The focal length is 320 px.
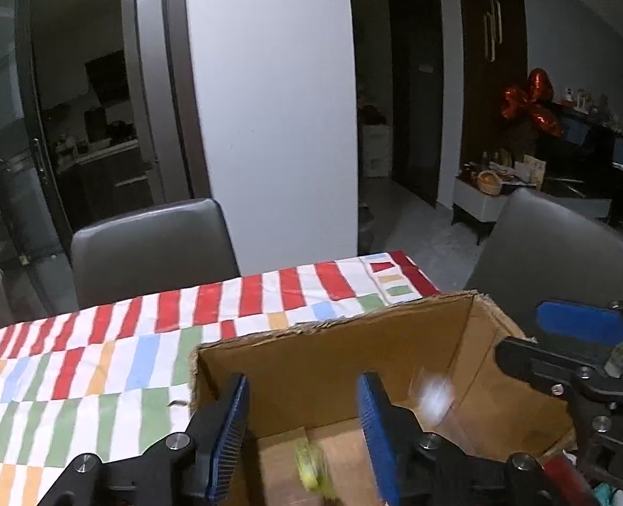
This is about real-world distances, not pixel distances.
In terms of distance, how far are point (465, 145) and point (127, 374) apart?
2461 mm

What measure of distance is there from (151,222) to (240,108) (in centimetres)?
67.7

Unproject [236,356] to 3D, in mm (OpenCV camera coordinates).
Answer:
(-53, 72, 214)

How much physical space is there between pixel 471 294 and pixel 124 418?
0.398 meters

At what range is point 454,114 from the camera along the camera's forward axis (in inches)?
84.26

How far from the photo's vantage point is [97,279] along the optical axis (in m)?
0.579

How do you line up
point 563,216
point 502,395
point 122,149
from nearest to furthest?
1. point 502,395
2. point 563,216
3. point 122,149

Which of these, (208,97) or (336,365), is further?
(208,97)

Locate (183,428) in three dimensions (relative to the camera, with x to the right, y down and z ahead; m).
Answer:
(-0.143, 0.190, 0.298)

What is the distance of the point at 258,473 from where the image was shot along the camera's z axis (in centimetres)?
24.6

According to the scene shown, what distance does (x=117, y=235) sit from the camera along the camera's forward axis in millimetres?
594

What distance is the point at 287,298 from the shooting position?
19.76 inches

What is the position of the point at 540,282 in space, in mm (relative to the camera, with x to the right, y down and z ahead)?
(487, 44, 564)

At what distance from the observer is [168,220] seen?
2.031 ft

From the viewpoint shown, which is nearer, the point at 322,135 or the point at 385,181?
the point at 322,135

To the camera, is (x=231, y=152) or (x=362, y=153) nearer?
(x=231, y=152)

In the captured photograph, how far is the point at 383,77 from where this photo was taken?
10.080 feet

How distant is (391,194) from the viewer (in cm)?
302.9

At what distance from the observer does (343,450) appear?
0.267m

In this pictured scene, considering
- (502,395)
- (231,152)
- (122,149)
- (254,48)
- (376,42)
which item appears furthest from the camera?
(376,42)

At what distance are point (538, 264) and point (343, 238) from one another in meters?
0.957

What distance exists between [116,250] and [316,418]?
54.5 centimetres

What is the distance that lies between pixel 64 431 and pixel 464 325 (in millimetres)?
480
